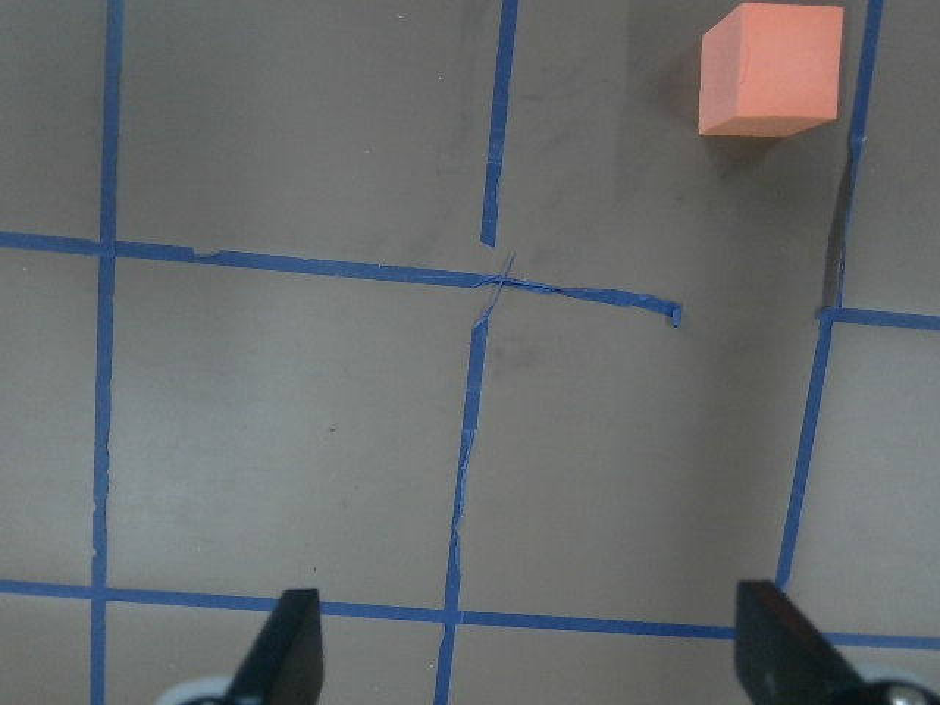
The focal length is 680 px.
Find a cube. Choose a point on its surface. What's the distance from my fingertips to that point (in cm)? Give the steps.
Where the fingertips would meet: at (523, 598), depth ≈ 16.0 cm
Cube: at (768, 55), depth ≈ 38.4 cm
Forward = object depth - fingertip depth = 38.4 - 16.0 = 22.4 cm
Right of the fingertips ≈ 15.5 cm
Down from the fingertips ≈ -22.5 cm
Distance = sqrt(forward^2 + right^2 + down^2) = sqrt(22.4^2 + 15.5^2 + (-22.5)^2) = 35.3 cm
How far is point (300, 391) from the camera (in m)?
0.462
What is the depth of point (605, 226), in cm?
45.5
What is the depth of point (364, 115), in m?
0.437
